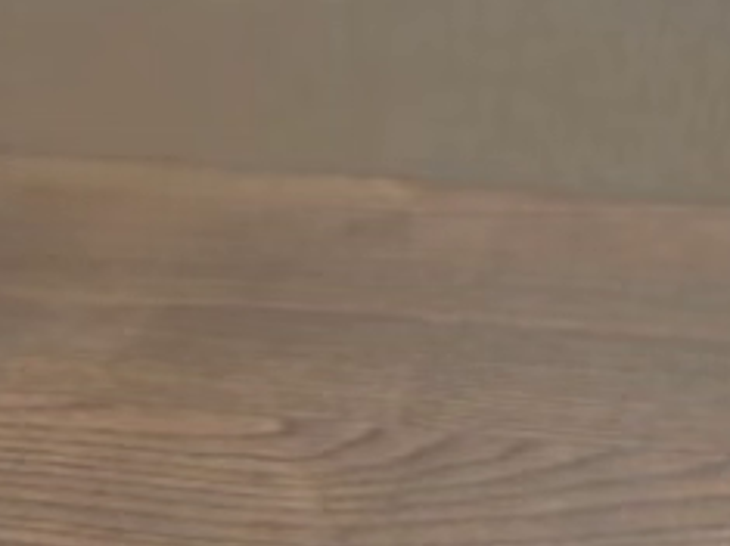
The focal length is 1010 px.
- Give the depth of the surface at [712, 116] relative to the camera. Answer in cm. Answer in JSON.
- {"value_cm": 58.2}
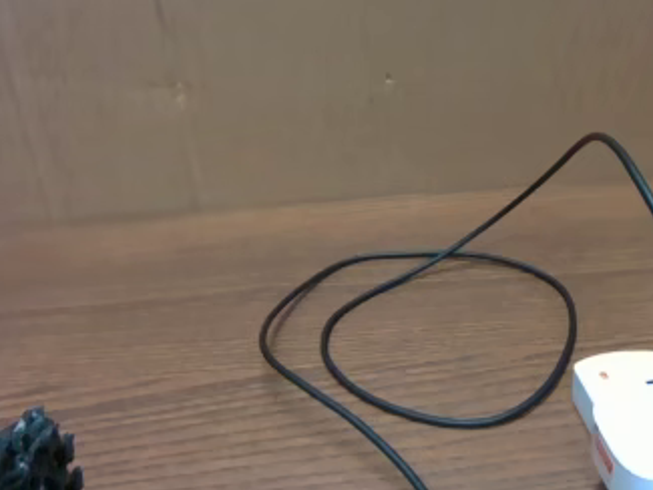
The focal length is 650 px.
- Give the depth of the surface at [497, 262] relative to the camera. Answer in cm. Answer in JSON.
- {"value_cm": 49.1}
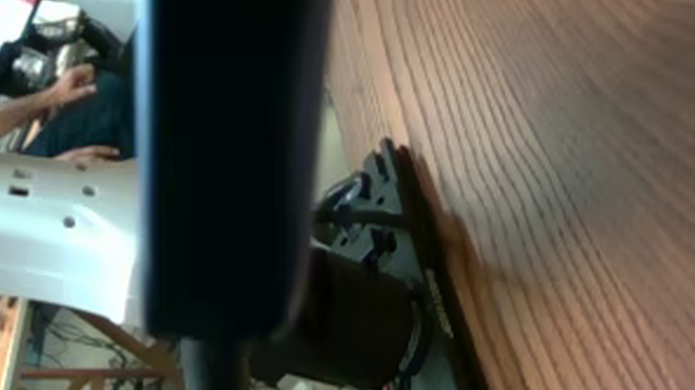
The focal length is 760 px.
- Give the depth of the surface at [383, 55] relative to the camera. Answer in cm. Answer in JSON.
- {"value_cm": 61.2}
